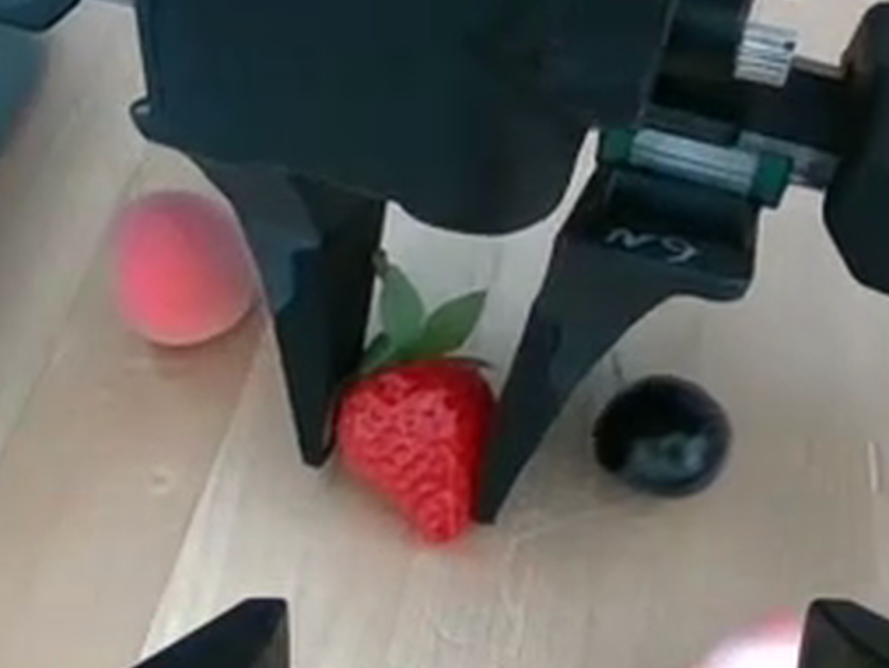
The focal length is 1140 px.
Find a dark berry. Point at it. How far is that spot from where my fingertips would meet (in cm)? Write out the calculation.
Where the fingertips would meet: at (545, 661), depth ≈ 11.0 cm
Dark berry: at (659, 435), depth ≈ 21.1 cm
Forward = object depth - fingertip depth = 21.1 - 11.0 = 10.1 cm
Right of the fingertips ≈ 3.1 cm
Down from the fingertips ≈ -2.4 cm
Straight-line distance = √(forward² + right² + down²) = √(10.1² + 3.1² + (-2.4)²) = 10.8 cm
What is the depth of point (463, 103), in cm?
11.5
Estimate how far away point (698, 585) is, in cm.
21.7
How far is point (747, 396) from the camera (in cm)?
23.5
